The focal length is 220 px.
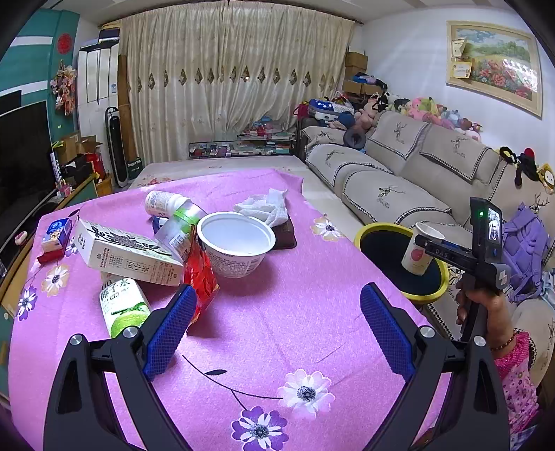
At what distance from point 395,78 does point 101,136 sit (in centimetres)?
328.6

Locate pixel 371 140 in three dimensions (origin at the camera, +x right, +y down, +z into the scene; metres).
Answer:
(0.951, -0.868, 1.928)

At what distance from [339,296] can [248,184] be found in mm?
301

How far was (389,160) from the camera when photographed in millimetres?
1712

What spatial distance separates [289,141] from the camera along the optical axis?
250.4 cm

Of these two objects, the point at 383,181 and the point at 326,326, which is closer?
the point at 326,326

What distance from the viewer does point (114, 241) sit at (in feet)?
0.570

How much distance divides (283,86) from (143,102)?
69.98 inches

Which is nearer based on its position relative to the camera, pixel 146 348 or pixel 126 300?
pixel 146 348

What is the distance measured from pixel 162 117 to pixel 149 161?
60.8cm

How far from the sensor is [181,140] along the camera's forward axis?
241.4cm

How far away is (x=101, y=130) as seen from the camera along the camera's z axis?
1.566m

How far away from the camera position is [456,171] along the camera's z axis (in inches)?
42.33

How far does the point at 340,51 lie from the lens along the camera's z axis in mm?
2101

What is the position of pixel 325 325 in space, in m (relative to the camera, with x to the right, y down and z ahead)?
(0.053, 0.110, 0.217)

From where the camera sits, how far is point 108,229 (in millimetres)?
202
